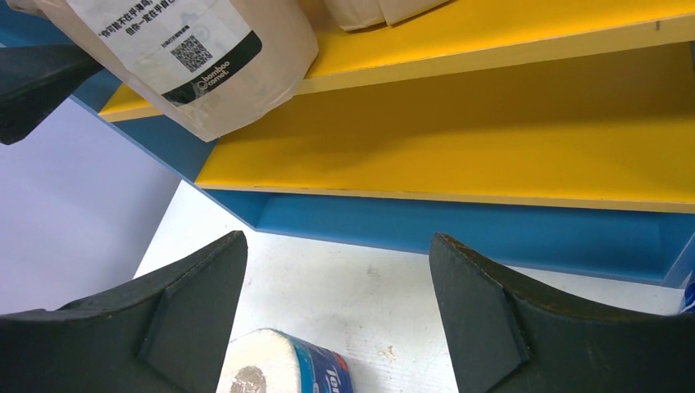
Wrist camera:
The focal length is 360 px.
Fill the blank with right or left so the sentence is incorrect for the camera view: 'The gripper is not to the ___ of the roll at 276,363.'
Right
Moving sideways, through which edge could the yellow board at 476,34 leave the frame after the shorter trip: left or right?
Right
